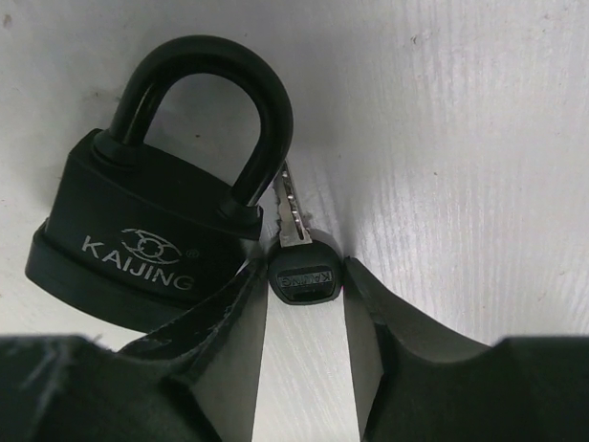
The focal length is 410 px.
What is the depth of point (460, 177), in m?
0.125
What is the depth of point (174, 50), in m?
0.087
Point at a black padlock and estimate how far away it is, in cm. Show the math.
Position in the image: (146, 236)
Endpoints: (80, 142), (261, 221)
Size in pixels = √((261 − 80)² + (221 − 142)²) = 197 px
Real size ≈ 4.9 cm
Distance = focal length × real size ÷ size in pixels = 410 × 4.9 ÷ 197 = 10.2 cm
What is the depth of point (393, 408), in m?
0.061
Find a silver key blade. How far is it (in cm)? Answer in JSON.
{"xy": [293, 233], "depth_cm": 13.3}
